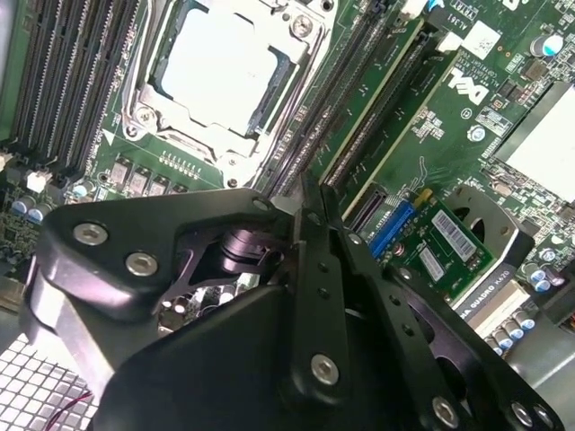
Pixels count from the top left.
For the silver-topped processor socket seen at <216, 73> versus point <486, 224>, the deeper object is the silver-topped processor socket seen at <216, 73>.
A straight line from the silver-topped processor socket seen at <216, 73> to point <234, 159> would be 4 cm long.
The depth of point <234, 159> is 18 cm.
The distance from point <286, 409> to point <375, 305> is 4 cm.
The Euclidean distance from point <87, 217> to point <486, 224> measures 13 cm.
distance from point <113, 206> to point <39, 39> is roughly 13 cm
